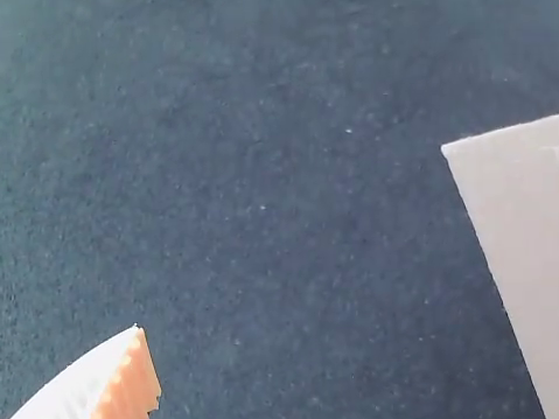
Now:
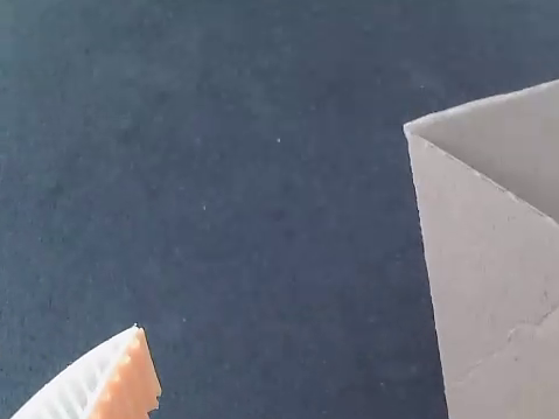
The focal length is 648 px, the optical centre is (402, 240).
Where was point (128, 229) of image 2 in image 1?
[172, 231]
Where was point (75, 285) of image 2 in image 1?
[105, 295]
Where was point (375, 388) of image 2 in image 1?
out of view
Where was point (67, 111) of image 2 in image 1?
[97, 87]
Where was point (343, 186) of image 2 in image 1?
[426, 190]
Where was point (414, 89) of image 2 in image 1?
[499, 84]
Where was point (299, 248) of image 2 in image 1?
[377, 261]
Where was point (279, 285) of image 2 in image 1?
[354, 305]
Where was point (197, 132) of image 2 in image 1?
[254, 119]
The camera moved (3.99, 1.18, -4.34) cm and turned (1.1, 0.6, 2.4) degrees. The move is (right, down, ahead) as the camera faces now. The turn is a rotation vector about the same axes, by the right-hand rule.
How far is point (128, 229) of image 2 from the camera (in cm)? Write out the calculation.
Same point in image 1: (172, 231)
Lens distortion: too large to triangulate
Depth ≈ 32.4 cm
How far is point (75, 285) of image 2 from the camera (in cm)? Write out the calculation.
Same point in image 1: (105, 295)
Lens distortion: too large to triangulate
Depth ≈ 30.3 cm
